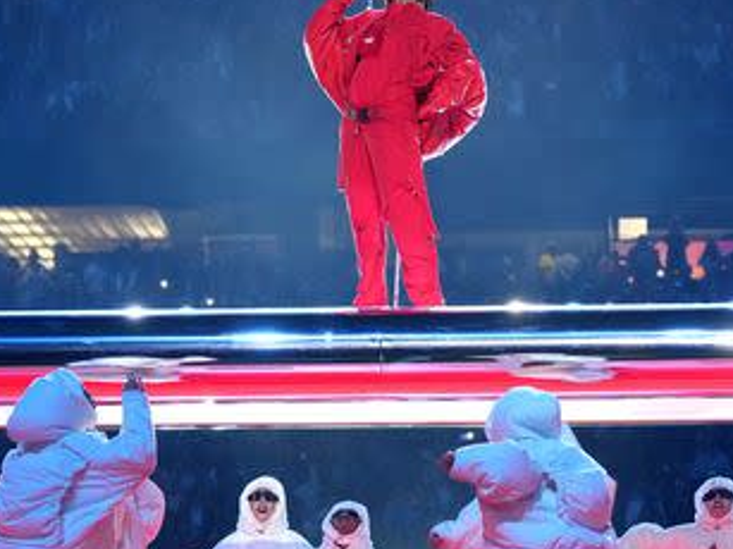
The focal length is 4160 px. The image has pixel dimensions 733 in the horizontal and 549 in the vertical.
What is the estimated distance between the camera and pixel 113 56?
30.8m

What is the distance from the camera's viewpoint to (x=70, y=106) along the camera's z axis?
30.2 m

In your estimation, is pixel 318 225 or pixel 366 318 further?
pixel 318 225

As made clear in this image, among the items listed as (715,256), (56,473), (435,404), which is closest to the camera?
(56,473)

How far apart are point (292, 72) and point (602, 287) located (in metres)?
3.52

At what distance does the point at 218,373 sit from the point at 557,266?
13979mm

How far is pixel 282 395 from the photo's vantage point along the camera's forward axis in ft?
53.2

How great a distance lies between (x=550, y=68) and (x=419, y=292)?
14.2 meters

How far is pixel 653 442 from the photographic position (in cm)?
2553

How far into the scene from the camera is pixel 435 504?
2521 centimetres

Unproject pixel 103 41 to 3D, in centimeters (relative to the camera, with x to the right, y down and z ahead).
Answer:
(-195, -172, 3083)

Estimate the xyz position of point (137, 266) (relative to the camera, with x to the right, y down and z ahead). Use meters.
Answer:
(-1.66, -0.06, 30.18)

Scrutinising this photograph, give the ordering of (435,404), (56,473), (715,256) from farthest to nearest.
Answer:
(715,256) → (435,404) → (56,473)

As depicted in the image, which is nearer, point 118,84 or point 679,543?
point 679,543

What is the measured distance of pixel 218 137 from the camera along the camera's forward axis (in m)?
30.3

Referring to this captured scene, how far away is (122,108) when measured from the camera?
30.3 meters

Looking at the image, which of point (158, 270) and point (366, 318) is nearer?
point (366, 318)

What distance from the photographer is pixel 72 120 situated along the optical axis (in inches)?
1185

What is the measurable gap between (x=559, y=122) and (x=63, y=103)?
3.61m

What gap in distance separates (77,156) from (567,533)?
16.2 metres

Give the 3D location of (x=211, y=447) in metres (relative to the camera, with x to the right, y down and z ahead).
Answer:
(-0.96, 1.07, 25.69)

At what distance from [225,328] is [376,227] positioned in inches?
70.3

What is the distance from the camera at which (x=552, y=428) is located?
47.4 feet
